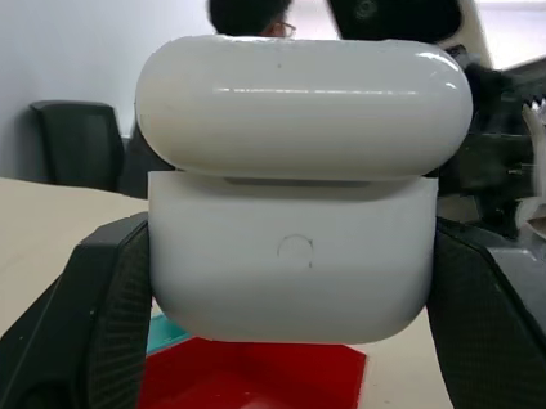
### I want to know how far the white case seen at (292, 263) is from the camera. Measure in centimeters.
It's 8.4 centimeters away.

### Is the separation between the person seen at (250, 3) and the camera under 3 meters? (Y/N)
Y

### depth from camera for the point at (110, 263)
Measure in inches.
2.9 inches or so.

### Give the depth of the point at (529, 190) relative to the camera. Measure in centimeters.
I'd say 14.8 centimeters.

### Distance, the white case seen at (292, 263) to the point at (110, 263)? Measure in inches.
I get 1.1 inches.

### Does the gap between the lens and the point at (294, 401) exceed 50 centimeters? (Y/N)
N

